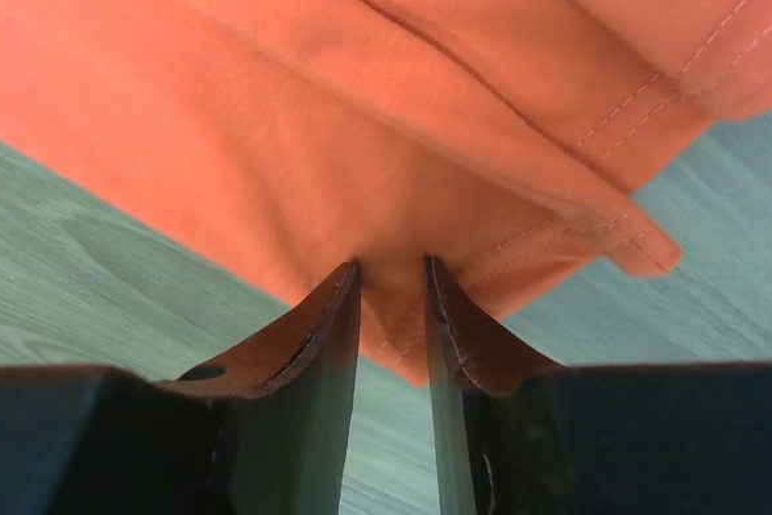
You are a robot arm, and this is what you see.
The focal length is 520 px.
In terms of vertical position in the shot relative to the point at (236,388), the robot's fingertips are further up.
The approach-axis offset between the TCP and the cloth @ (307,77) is 1.6 cm.
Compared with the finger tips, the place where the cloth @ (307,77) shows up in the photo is higher.
